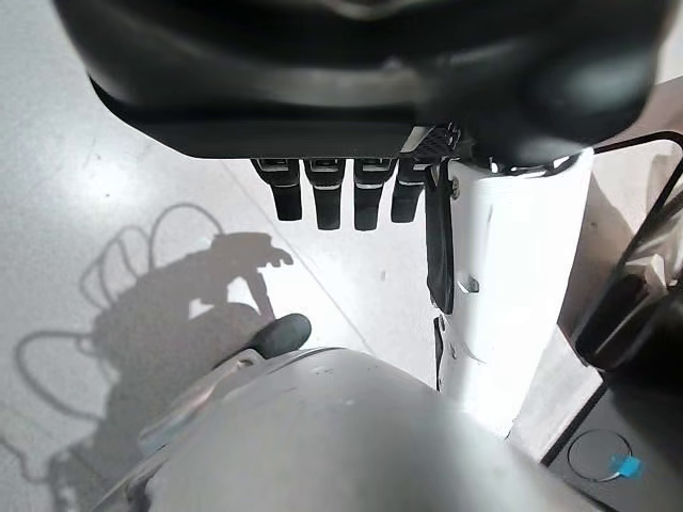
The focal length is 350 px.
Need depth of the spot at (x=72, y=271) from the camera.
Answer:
The depth is 35.5 cm.
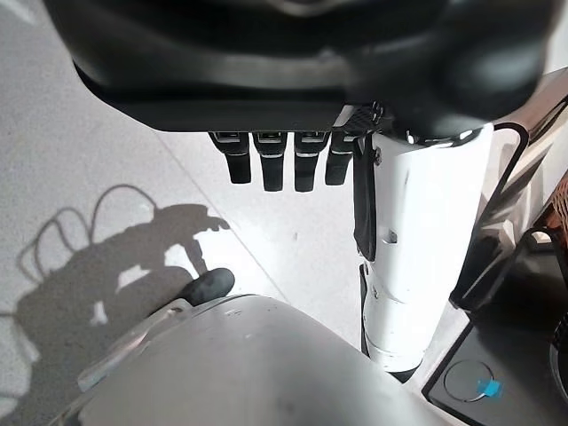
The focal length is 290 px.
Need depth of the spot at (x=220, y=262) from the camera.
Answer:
The depth is 57.2 cm.
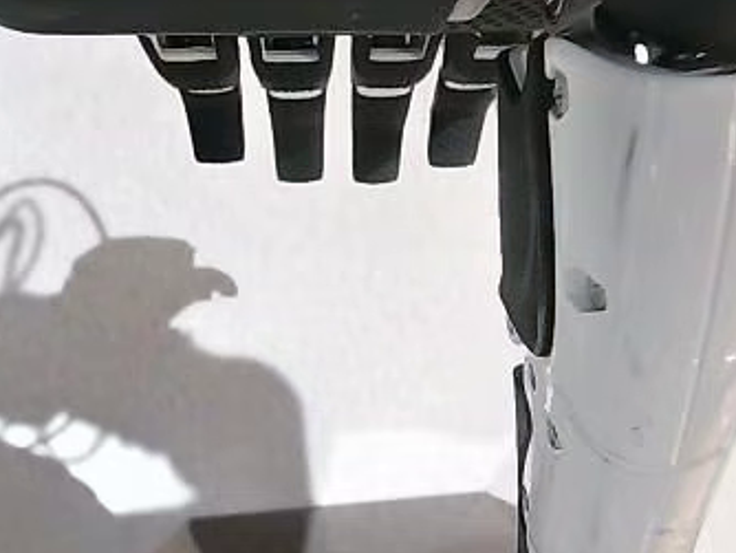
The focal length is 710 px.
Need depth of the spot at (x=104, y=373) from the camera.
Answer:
The depth is 52.9 cm.
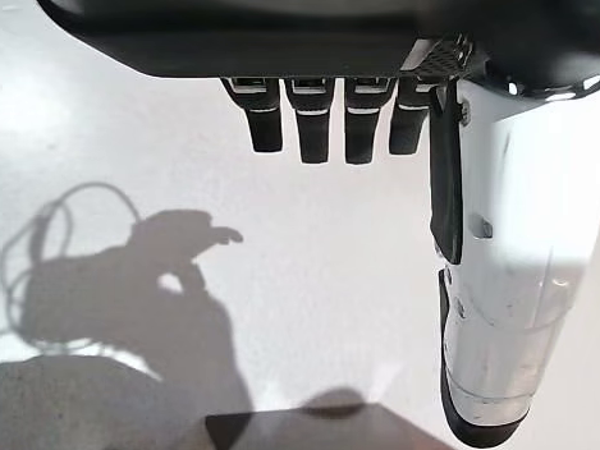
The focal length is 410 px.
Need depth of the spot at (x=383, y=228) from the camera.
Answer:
The depth is 70.8 cm.
